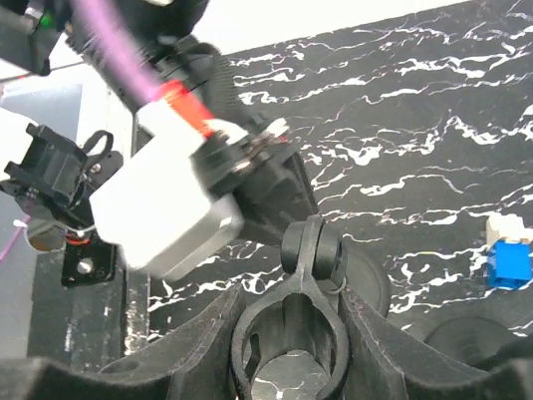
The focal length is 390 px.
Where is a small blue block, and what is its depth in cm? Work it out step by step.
Location: (508, 258)
Edge pixels: (509, 243), (509, 287)
Size in the image = 287 - 243 = 44 px
Actual size ≈ 4.6 cm
Distance from the camera = focal length × actual size / size in the image = 390 × 4.6 / 44 = 40.8 cm
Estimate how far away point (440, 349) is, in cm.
38.3
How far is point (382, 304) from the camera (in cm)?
40.9
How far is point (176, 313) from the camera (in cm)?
45.7
